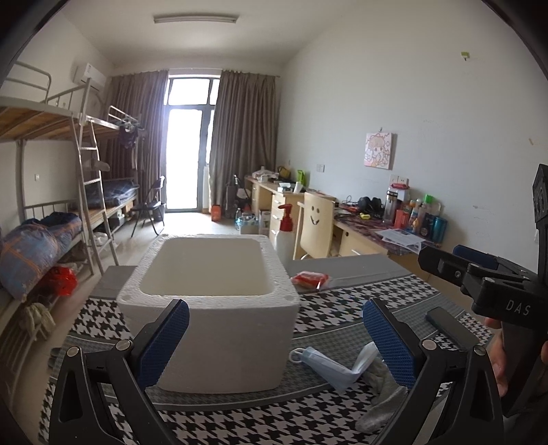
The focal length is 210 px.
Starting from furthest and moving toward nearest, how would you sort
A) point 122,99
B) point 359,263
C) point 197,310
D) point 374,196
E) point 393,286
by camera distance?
point 122,99, point 374,196, point 359,263, point 393,286, point 197,310

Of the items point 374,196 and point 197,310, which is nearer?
point 197,310

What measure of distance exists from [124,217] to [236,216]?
1.759 meters

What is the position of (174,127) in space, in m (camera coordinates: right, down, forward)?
(-1.774, -1.959, 3.032)

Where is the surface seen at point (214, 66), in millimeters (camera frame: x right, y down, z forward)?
(-1089, -3043, 2700)

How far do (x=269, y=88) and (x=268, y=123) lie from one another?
736 mm

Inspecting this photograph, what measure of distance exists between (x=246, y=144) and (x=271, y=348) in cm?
373.7

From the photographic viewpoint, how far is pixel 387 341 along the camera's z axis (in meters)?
0.077

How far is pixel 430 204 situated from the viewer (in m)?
1.041

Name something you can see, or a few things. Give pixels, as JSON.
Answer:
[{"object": "foam box", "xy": [209, 294]}]

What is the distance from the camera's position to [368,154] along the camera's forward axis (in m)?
1.536

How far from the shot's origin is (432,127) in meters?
0.936

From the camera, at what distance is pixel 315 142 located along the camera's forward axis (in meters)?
2.346

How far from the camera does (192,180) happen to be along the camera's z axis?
3.480 meters

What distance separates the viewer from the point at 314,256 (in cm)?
139.2

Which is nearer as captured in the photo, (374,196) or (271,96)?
(374,196)

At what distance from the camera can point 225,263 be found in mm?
312

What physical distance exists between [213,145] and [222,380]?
367.2 cm
